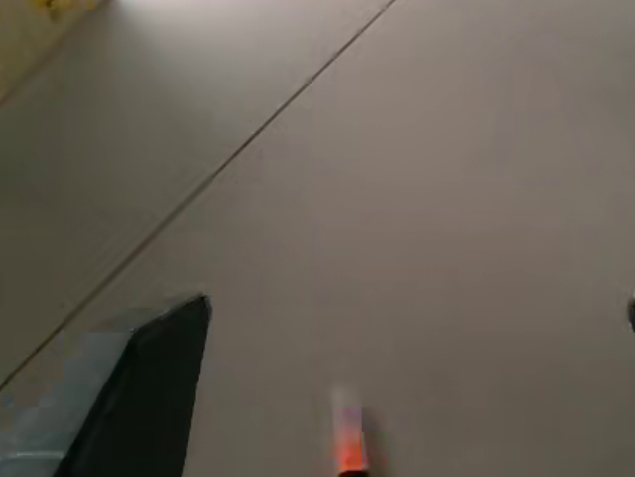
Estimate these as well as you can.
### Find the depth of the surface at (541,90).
Depth: 34.2 cm.

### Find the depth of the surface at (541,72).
Depth: 35.2 cm.

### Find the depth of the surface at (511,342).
Depth: 23.9 cm.

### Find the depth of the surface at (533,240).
Depth: 27.3 cm.

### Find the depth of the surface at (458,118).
Depth: 32.5 cm.

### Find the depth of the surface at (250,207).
Depth: 28.3 cm.

